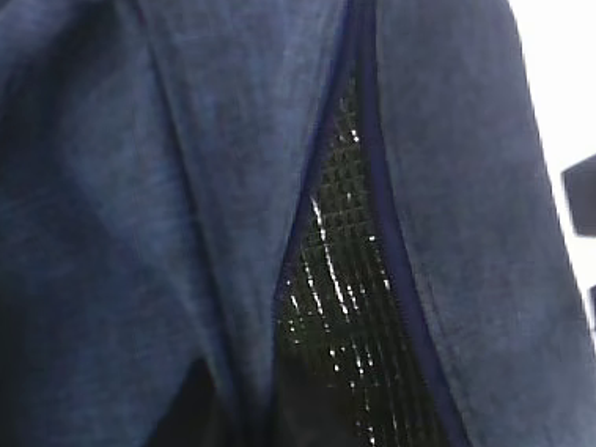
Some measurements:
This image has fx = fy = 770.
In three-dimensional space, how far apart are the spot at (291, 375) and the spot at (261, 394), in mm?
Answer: ~10 mm
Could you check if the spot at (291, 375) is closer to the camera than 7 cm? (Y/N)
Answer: N
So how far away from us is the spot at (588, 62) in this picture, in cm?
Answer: ~49.2 cm
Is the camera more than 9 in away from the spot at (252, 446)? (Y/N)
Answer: N
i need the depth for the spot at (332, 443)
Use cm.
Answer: ~9.4 cm
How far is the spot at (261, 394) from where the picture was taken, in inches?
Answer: ~4.0 in
